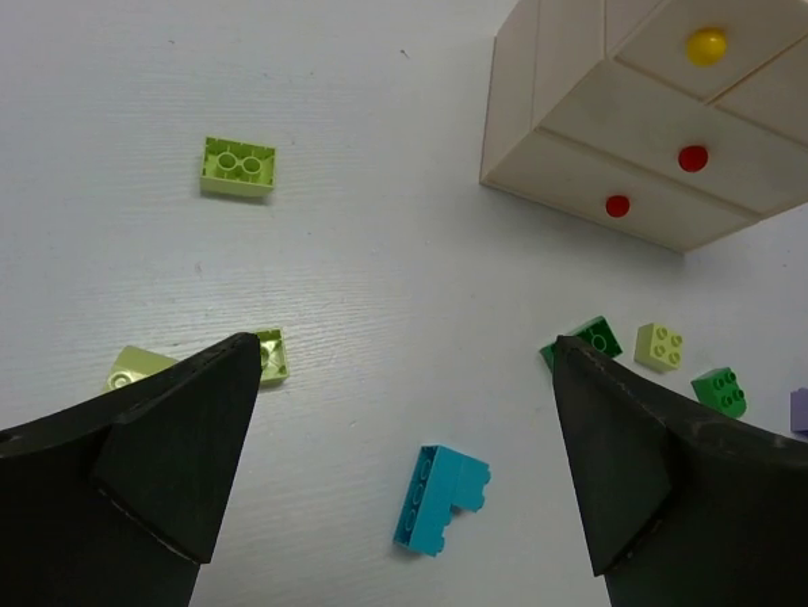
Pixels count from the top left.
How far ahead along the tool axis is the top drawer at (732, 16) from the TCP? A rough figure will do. around 0.20 m
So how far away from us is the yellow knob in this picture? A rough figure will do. around 0.28 m
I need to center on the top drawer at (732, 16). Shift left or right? right
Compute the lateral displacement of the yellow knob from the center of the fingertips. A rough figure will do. right by 0.15 m
